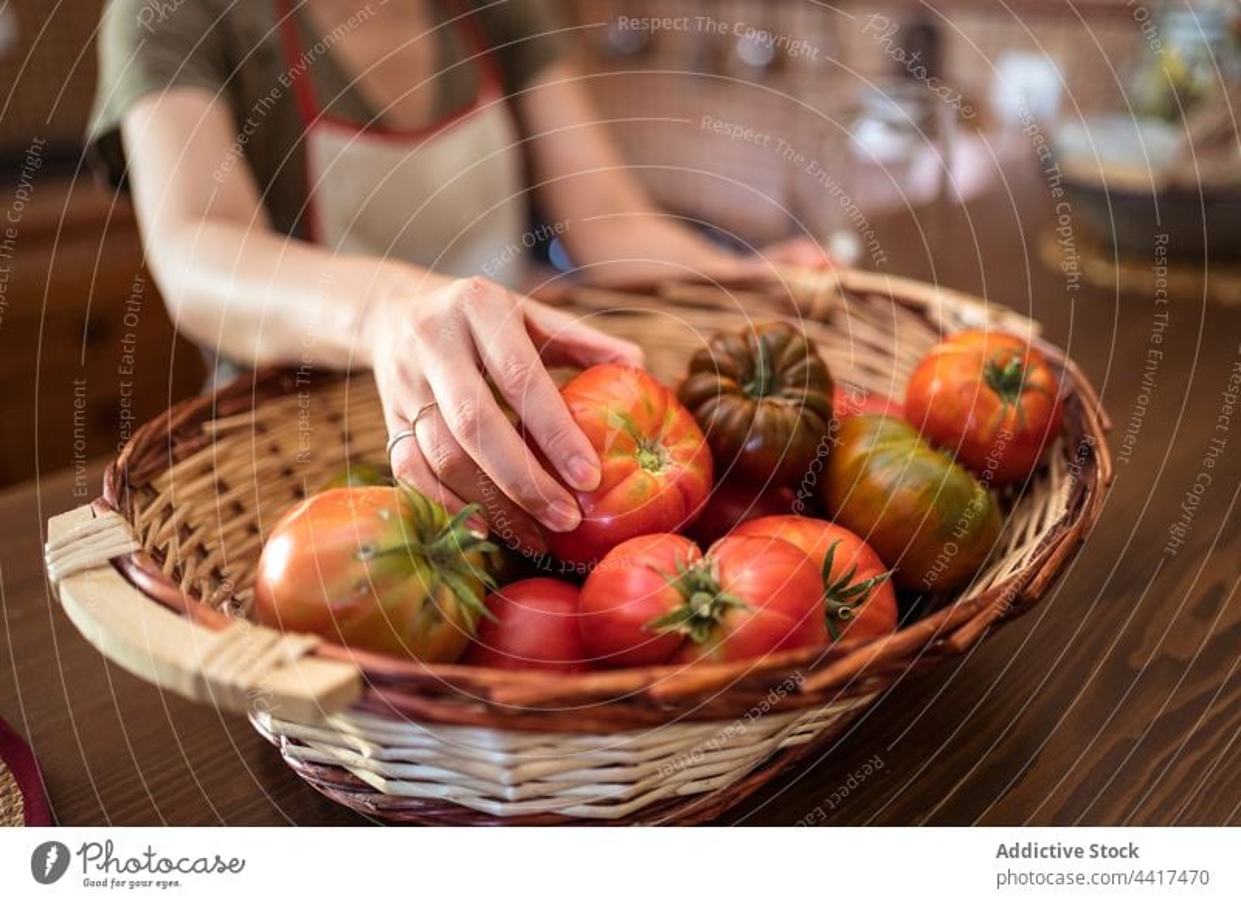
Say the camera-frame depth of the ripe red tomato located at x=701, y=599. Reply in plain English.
Around 63.4 centimetres.
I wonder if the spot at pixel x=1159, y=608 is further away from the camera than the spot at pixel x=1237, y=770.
yes
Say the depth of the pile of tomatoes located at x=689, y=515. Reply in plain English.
I'd estimate 72.3 centimetres.
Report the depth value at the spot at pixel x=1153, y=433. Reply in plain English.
The depth is 94.7 centimetres.
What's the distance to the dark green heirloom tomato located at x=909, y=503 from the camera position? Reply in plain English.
That's 71.4 centimetres.
